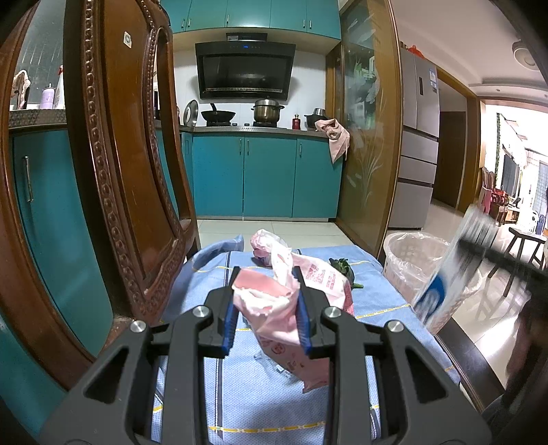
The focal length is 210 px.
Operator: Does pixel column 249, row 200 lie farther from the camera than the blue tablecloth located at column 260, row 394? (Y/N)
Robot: Y
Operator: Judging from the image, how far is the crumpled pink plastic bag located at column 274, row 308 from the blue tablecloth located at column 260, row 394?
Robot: 18.8 centimeters
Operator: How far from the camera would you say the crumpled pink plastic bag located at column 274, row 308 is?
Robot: 8.4 centimeters
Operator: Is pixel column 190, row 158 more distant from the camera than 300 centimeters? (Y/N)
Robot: N
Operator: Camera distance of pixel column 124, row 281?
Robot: 16.3 centimeters
